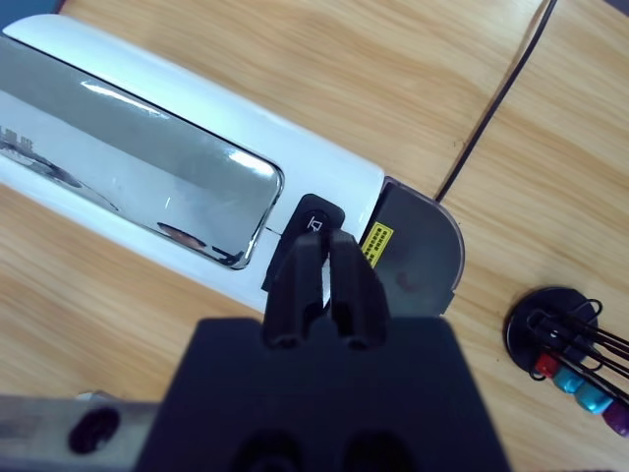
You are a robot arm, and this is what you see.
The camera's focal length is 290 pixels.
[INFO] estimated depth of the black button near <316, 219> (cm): 12.4
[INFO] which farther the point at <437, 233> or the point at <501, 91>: point at <501, 91>
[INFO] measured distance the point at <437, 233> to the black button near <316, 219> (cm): 8.7
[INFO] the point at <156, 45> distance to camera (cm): 32.6
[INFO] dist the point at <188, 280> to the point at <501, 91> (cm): 42.1
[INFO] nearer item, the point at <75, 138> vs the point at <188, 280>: point at <75, 138>
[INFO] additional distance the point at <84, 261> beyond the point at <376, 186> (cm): 22.2
